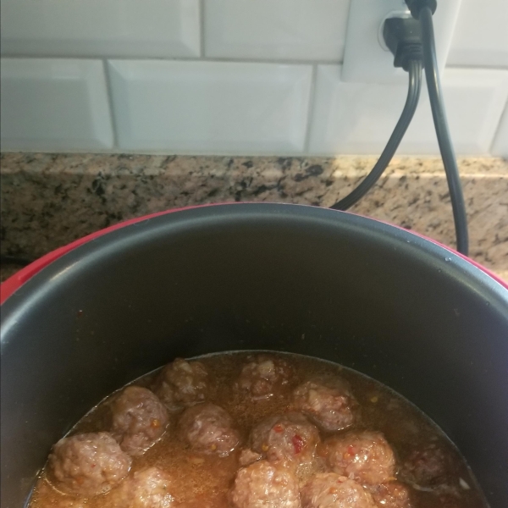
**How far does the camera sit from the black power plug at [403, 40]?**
Close to 54.6 cm.

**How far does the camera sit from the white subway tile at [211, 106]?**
Close to 60.1 cm.

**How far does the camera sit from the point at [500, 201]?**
Close to 63.4 cm.

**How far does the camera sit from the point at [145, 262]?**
Close to 53.7 cm.

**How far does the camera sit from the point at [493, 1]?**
Close to 56.6 cm.

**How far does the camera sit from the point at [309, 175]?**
Close to 62.0 cm.

